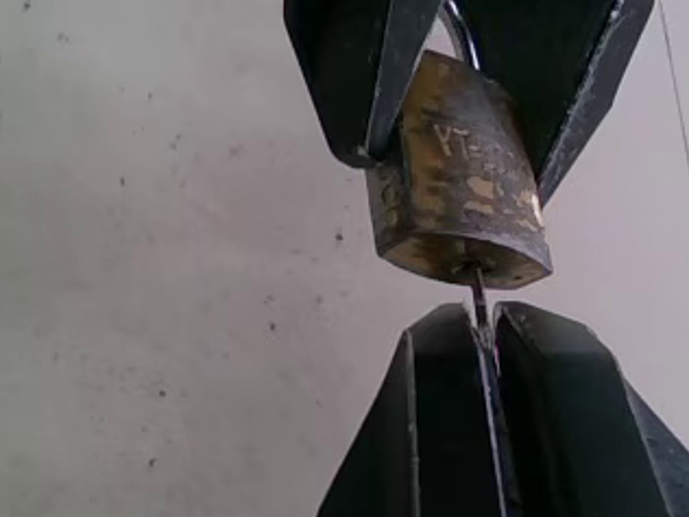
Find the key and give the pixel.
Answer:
(482, 313)

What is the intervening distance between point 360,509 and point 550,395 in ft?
0.060

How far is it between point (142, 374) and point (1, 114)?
0.166 ft

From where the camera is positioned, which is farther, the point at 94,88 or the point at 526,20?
the point at 94,88

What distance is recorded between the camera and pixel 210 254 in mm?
168

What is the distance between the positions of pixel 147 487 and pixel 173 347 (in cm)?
2.5

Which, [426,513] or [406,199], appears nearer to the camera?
[426,513]

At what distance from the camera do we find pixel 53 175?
0.495 ft

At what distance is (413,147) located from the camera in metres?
0.093

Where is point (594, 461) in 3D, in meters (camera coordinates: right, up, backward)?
(0.019, -0.015, -0.064)

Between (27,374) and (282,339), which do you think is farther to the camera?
(282,339)

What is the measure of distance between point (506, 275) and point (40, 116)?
95mm

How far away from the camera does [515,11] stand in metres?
0.108

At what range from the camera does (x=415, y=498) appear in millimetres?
64

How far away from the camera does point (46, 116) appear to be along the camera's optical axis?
0.154 m

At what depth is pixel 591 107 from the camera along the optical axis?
10.6cm

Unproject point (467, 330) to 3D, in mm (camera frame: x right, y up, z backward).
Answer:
(12, -7, -85)

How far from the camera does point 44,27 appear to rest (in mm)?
160
